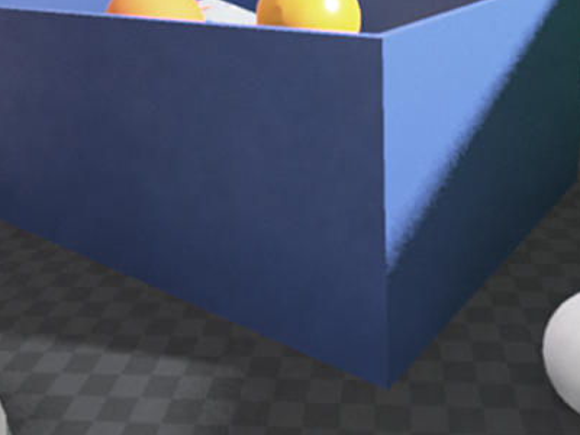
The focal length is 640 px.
> Tell me: the spot at pixel (344, 170) or the spot at pixel (248, 2), which is nearer the camera?
The spot at pixel (344, 170).
> What margin of depth does the spot at pixel (71, 118) have over the spot at pixel (286, 45)? Roughly is fine. Don't use digits.
Thirteen centimetres.
> Could you check which is nearer to the camera, the spot at pixel (238, 321) or the spot at pixel (379, 395)?
The spot at pixel (379, 395).
> depth from camera for the spot at pixel (447, 329)
Roughly is fine. Don't use digits.
Thirty-six centimetres.
> Give me the direct distance from the spot at pixel (248, 2) to the spot at pixel (238, 321). Roughly is fine. Don't use digits.
Forty-one centimetres.
> Calculate the distance from the spot at pixel (447, 329) to the spot at pixel (344, 170). Roughly is fine. Don't use digits.
Thirteen centimetres.
> So how far is the spot at pixel (71, 118) from the spot at pixel (286, 45)? Roughly is fine. Don't use digits.
Nineteen centimetres.
